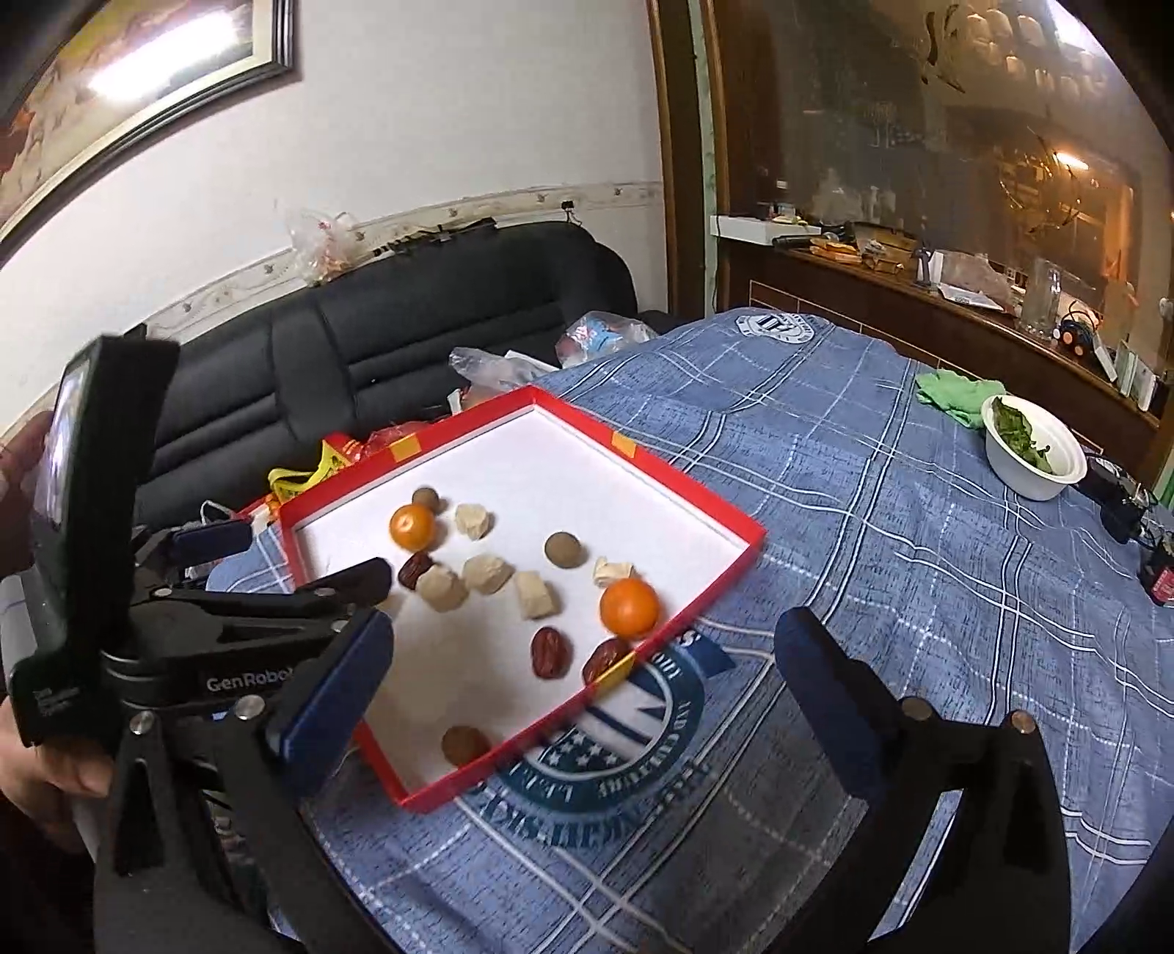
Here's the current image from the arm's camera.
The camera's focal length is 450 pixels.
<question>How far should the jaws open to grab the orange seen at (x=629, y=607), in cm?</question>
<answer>Somewhere near 3.2 cm.</answer>
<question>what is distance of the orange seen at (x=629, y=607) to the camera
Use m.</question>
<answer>I'd say 0.224 m.</answer>
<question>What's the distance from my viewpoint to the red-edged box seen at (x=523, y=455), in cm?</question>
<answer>37.1 cm, roughly.</answer>
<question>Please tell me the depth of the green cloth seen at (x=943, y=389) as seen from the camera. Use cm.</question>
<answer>The camera is 42.1 cm from the green cloth seen at (x=943, y=389).</answer>
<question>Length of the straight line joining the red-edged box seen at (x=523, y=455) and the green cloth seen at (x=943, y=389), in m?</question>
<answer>0.512 m or so.</answer>
